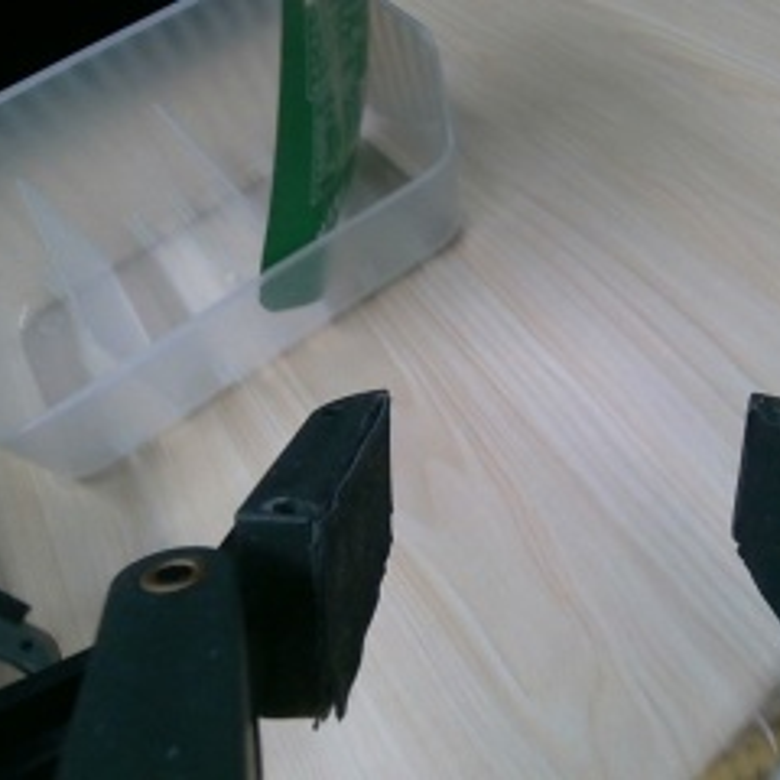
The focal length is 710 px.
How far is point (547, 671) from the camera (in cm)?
22.8
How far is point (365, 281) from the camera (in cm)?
31.8
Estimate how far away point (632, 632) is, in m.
0.229
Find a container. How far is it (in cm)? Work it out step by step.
Position in the image: (40, 238)
Edge pixels: (64, 63), (231, 383)
Size in the image = √((231 - 64)² + (383 - 63)²) = 361 px
Actual size ≈ 16.5 cm
Depth = focal length · actual size / size in the image = 710 · 16.5 / 361 = 32.5 cm
